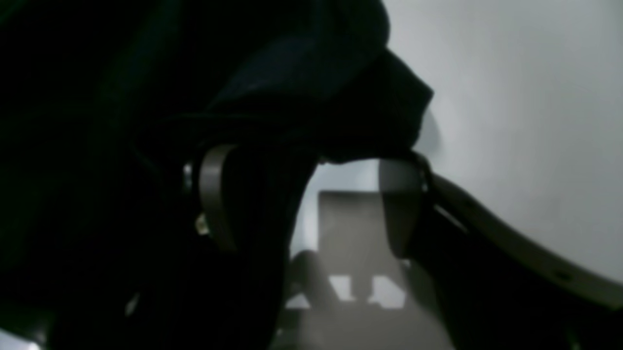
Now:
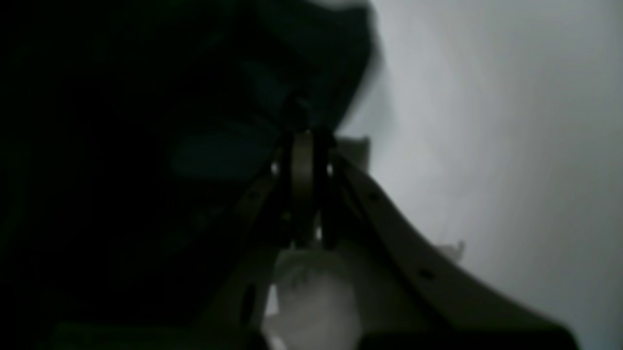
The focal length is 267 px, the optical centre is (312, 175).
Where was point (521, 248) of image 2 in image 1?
out of view
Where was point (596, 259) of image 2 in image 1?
out of view
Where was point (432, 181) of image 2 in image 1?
[610, 184]
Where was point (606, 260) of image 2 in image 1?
out of view
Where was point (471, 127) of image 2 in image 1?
out of view
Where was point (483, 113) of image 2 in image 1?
out of view
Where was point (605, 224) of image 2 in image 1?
out of view
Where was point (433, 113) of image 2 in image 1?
[620, 95]
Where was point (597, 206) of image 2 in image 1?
out of view
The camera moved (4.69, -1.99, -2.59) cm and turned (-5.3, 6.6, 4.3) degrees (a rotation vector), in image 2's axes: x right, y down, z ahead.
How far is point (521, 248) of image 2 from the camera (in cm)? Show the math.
Same point in image 1: out of view, so can't triangulate
Depth ≈ 18.4 cm
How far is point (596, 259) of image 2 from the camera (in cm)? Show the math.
Same point in image 1: out of view, so can't triangulate
Depth ≈ 20.5 cm
